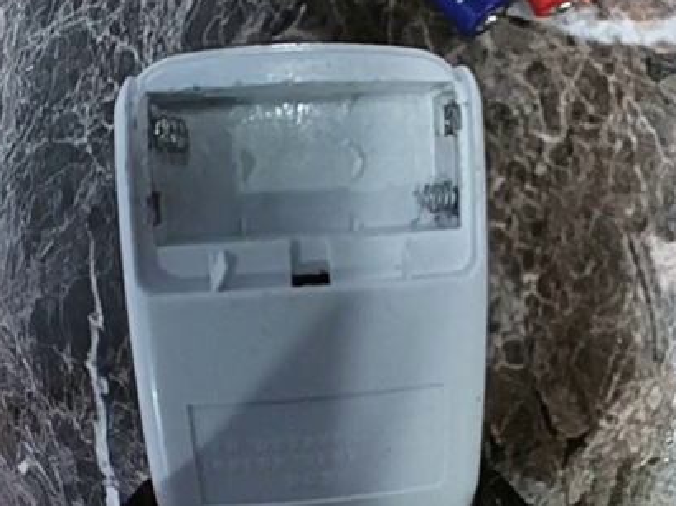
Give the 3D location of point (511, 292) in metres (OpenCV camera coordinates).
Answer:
(0.029, 0.007, 0.093)

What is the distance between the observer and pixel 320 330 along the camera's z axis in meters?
0.079

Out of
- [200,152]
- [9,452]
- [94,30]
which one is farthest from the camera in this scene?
[9,452]

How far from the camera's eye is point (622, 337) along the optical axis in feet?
0.286

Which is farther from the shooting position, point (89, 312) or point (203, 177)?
point (89, 312)

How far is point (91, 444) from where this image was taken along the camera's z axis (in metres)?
0.138

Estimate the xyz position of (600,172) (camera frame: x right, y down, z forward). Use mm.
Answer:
(43, -12, 85)

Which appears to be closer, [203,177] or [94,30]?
[203,177]

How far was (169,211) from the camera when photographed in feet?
0.260

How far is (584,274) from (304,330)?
4.7 centimetres

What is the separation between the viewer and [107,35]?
0.115m

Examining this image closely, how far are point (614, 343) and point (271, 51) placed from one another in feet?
0.239

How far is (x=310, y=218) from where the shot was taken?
84 millimetres

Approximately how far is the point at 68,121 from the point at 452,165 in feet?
0.305

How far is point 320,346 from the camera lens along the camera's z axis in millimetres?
79

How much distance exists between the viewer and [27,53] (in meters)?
0.126

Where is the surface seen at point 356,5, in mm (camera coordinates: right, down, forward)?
(4, -44, 94)

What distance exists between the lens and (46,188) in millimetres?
129

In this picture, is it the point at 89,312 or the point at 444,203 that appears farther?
the point at 89,312

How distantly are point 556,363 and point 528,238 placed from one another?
22mm

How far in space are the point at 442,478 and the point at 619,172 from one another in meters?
0.056

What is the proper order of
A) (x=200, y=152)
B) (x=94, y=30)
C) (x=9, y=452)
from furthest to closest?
1. (x=9, y=452)
2. (x=94, y=30)
3. (x=200, y=152)
